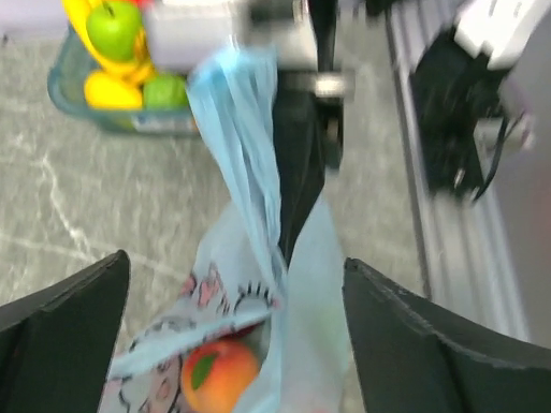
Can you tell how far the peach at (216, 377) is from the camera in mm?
about 397 mm
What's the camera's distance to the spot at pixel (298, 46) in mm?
about 186 mm
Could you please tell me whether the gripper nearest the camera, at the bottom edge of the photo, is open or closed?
The gripper nearest the camera is open.
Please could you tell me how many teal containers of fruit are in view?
Just one.
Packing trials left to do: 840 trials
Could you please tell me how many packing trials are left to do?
There are 840 trials left to do.
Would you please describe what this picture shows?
A black robot gripper lifts the handle of a pale blue printed bag with an orange-red fruit in it, above a grey marble-look surface with a container of fruit behind, while another gripper's dark fingers frame the view.
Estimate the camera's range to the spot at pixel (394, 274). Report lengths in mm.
about 490 mm
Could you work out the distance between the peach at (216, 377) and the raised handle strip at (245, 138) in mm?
about 301 mm
